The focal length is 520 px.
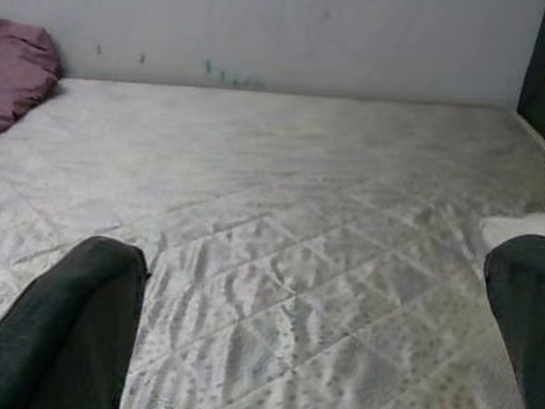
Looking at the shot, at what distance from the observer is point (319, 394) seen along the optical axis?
547 mm

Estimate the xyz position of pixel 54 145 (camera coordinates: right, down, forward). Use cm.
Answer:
(-43.3, -11.5, 105.1)

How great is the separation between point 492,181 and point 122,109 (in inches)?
32.46

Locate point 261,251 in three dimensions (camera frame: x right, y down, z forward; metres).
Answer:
(-0.016, 0.069, 0.768)

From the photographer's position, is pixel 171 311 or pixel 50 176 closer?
pixel 171 311

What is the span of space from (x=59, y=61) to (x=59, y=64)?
10mm

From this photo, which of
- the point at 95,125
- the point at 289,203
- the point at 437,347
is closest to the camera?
the point at 437,347

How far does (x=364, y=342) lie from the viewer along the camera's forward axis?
24.20 inches

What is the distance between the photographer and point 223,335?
0.614 m

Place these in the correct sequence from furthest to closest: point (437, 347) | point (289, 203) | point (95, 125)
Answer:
point (95, 125)
point (289, 203)
point (437, 347)

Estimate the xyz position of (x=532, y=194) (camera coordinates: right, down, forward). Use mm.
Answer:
(477, -17, 958)

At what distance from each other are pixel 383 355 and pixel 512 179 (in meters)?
0.570

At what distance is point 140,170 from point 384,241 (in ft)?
1.520

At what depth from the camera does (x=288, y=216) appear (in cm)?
85.5

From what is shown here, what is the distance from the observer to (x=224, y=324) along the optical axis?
2.066 feet

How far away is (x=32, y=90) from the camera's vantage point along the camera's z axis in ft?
4.011

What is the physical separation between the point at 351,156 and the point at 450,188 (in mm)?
209

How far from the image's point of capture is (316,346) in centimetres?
60.7

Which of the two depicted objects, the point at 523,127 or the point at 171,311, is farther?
the point at 523,127

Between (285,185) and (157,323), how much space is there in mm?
400

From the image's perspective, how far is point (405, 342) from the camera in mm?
618

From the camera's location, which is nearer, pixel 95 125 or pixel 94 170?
pixel 94 170

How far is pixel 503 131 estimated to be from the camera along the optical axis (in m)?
1.210
